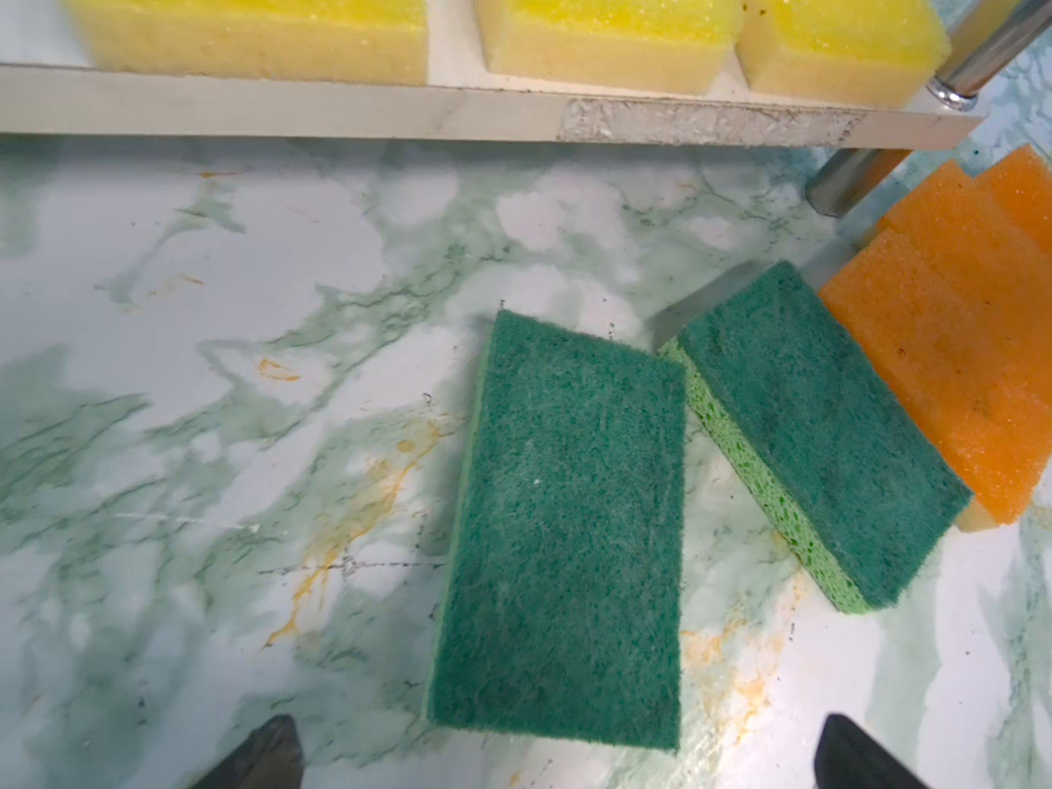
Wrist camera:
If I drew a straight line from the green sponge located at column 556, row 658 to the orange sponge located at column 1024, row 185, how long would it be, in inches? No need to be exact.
Straight line: 14in.
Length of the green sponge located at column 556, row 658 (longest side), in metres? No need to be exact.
0.11m or so.
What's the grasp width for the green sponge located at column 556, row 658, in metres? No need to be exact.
Maybe 0.07m.
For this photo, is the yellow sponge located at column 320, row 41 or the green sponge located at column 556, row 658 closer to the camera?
That's the yellow sponge.
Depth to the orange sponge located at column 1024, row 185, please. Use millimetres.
The depth is 288mm.
